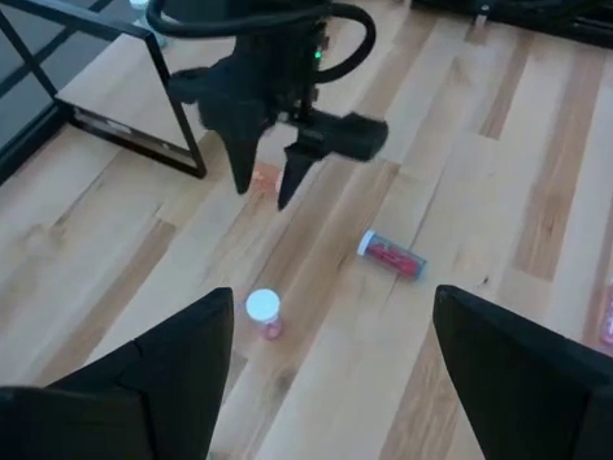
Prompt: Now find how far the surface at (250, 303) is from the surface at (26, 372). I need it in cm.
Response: Estimated: 22.2 cm.

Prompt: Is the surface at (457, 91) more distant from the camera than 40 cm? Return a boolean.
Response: true

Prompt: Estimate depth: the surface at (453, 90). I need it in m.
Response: Approximately 0.529 m.

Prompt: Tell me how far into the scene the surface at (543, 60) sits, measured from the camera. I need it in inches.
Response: Roughly 21.8 in from the viewpoint.

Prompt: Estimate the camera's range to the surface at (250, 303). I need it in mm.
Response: I'd say 332 mm.

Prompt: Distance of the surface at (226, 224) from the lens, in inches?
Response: About 17.3 in.

